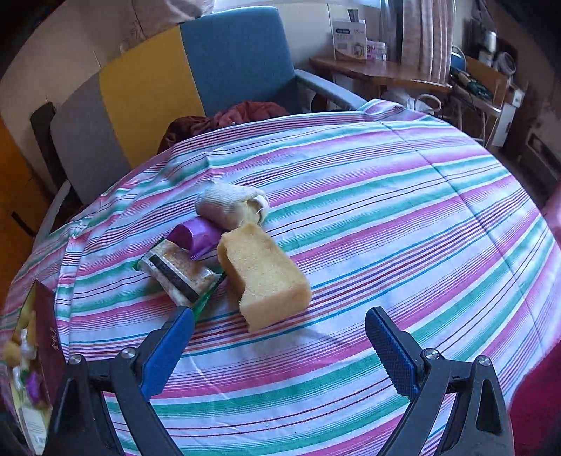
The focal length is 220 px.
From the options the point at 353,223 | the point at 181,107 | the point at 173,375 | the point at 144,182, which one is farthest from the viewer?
the point at 181,107

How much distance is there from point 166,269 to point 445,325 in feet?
0.906

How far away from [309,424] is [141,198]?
0.378 meters

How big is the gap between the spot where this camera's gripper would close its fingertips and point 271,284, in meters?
0.024

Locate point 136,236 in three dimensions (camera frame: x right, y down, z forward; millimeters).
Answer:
(-204, -12, 260)

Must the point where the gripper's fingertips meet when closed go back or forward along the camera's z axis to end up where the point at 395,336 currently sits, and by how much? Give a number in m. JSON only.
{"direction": "back", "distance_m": 0.048}

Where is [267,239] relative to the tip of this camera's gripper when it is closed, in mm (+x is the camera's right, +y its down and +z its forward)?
(-11, -41, 47)

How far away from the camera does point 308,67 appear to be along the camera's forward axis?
82.9cm

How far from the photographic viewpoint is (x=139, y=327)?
187mm

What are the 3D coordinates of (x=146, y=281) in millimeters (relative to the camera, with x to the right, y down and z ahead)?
(-159, 43, 219)

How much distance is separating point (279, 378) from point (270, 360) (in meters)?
0.018

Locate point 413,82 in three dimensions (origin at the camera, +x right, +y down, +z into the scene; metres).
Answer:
(0.505, -0.615, 0.518)

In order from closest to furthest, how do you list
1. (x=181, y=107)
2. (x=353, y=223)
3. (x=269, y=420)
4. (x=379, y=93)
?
(x=269, y=420), (x=353, y=223), (x=379, y=93), (x=181, y=107)

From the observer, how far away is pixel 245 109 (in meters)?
0.541

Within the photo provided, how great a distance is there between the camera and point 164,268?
0.195m

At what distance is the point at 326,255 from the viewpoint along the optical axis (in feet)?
0.687

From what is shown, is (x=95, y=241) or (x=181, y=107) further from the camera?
(x=181, y=107)

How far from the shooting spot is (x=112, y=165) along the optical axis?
67.2 cm

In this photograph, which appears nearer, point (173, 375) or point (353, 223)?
point (173, 375)

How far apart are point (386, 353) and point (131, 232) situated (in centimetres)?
33.4

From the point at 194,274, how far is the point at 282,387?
128 mm

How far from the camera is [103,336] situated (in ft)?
0.594

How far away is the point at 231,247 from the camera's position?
167mm

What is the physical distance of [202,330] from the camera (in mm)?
182

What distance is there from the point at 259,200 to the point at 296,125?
0.752 ft

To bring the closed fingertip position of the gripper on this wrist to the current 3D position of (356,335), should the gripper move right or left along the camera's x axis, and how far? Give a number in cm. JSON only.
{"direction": "right", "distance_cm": 6.3}

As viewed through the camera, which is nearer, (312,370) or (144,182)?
(312,370)
